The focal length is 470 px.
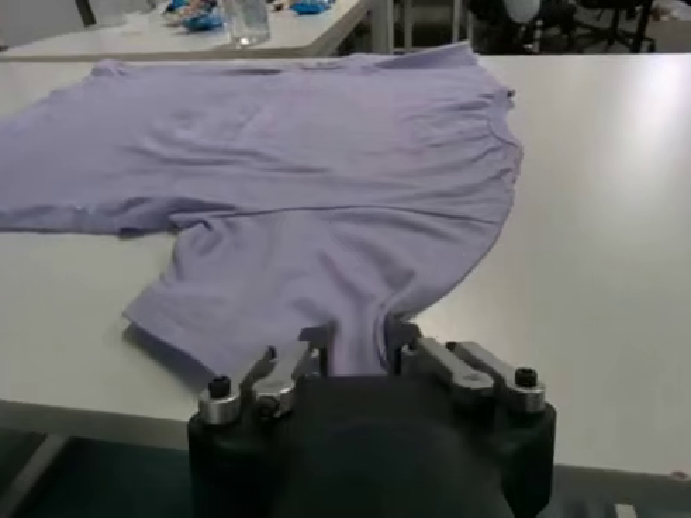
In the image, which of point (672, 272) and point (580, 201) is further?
point (580, 201)

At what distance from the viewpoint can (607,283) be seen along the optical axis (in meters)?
0.249

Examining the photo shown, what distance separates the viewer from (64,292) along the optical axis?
28.7cm

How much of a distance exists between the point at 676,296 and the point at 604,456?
11.0 cm

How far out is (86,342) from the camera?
25.1 centimetres

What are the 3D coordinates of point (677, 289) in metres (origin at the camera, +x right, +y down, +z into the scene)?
(0.179, 0.016, 0.239)

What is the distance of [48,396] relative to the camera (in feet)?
0.742

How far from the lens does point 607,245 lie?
0.272 meters

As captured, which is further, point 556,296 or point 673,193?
point 673,193

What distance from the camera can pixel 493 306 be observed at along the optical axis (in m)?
0.246

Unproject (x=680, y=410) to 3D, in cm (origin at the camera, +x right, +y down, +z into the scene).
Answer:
(14.2, 6.4, 18.7)

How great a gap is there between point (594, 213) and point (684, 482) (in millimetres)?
178

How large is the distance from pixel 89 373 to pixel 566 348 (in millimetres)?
233

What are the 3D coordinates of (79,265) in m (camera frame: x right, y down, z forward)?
(-0.171, 0.004, 0.309)

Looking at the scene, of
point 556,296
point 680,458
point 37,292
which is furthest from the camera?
point 37,292

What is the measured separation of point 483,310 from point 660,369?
0.280 feet

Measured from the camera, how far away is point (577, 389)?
0.202 metres

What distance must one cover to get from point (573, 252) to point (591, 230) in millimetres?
27

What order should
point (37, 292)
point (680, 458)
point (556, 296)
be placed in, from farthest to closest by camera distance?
point (37, 292) > point (556, 296) > point (680, 458)

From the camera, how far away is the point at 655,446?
0.178m

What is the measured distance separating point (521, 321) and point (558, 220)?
3.86 inches

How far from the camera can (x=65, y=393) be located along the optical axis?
0.226 m

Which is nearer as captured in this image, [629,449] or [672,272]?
[629,449]
